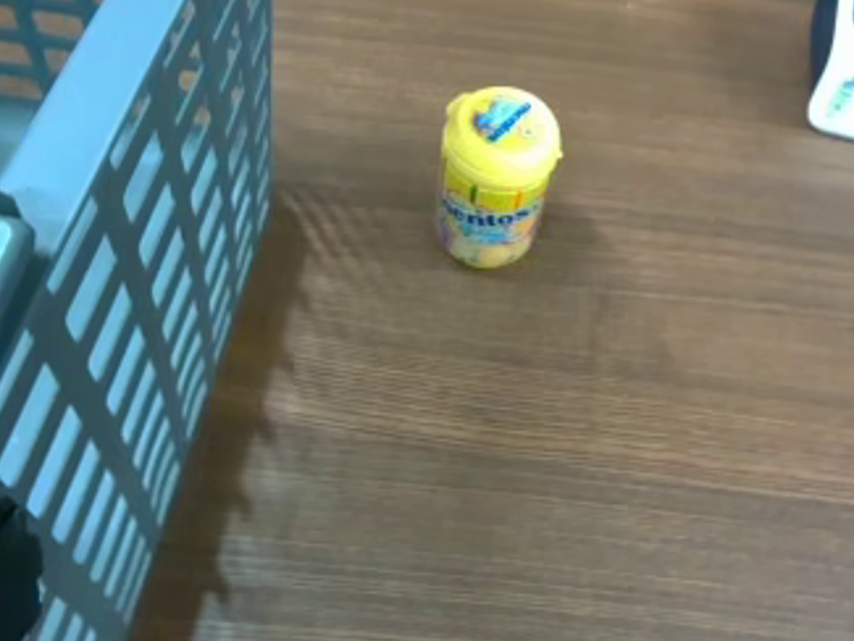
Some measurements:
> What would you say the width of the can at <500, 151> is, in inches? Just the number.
2.0
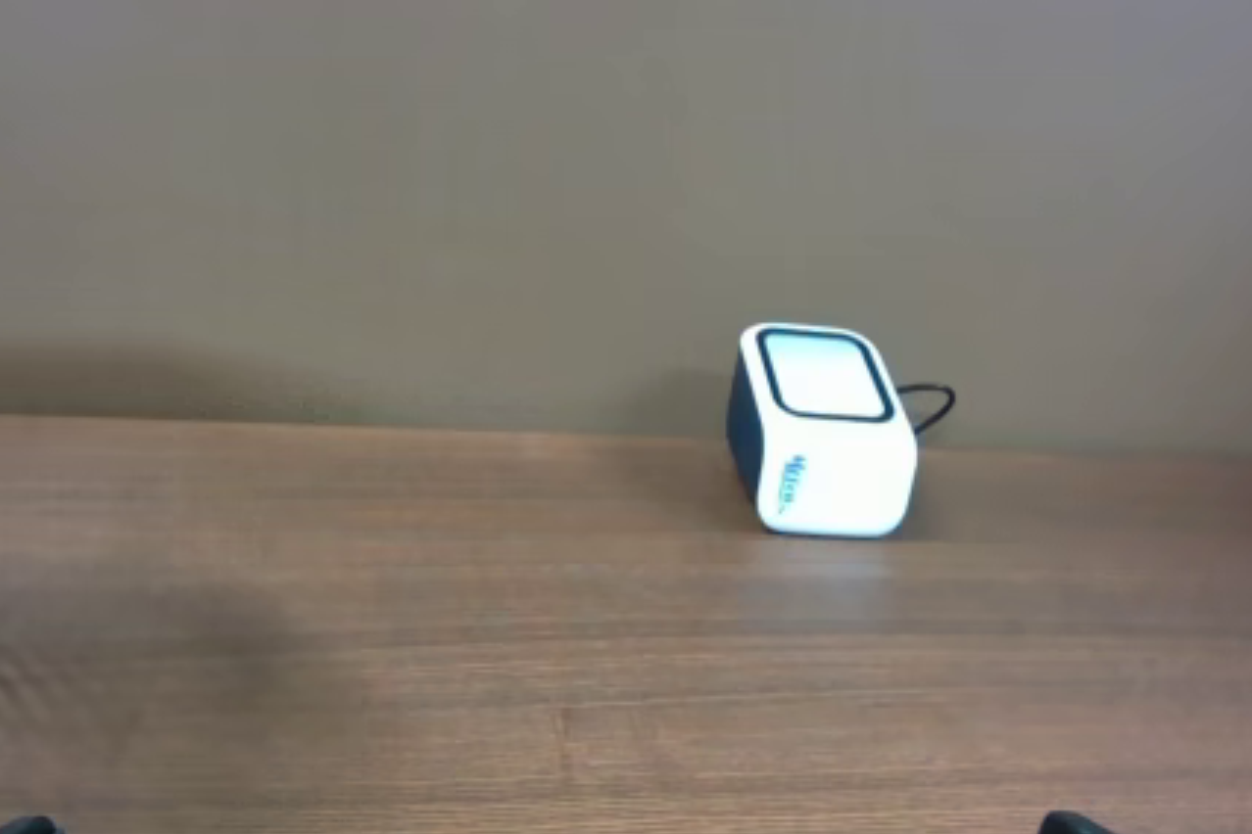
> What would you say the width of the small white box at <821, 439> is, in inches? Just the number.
4.2
